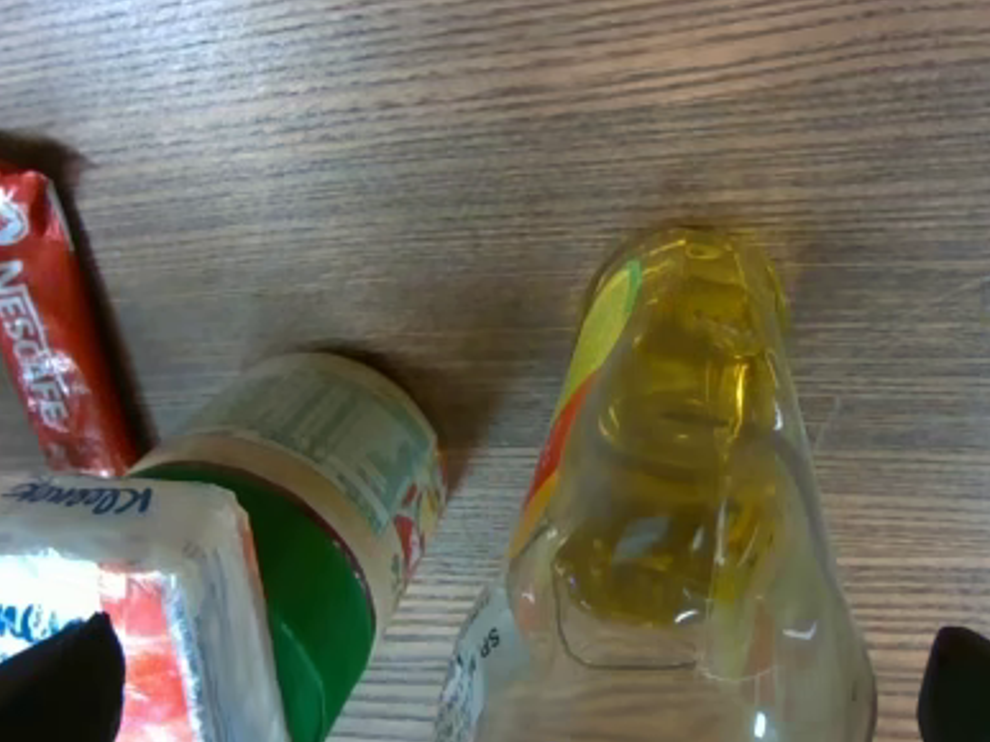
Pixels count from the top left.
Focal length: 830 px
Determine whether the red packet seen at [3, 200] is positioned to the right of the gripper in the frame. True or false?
False.

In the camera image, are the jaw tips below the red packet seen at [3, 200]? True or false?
True.

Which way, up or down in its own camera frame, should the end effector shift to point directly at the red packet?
Up.

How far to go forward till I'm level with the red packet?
13.2 centimeters.

